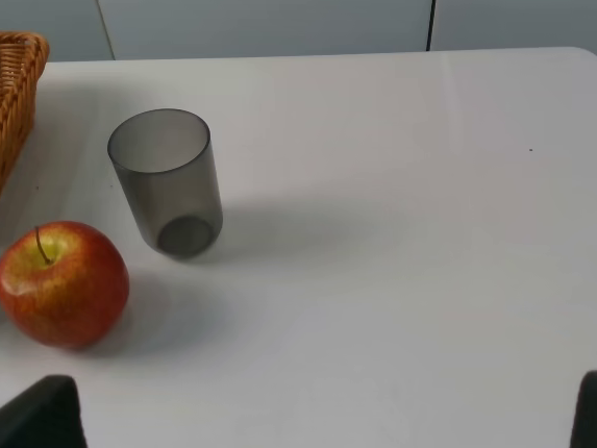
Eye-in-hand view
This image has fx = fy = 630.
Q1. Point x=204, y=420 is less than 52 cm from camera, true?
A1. yep

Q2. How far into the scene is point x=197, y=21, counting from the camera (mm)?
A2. 851 mm

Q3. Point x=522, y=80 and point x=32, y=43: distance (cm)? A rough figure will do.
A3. 46 cm

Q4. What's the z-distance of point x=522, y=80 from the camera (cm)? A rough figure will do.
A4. 63 cm

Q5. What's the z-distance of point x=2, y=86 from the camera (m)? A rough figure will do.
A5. 0.62 m

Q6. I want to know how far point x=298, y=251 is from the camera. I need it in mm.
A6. 492 mm

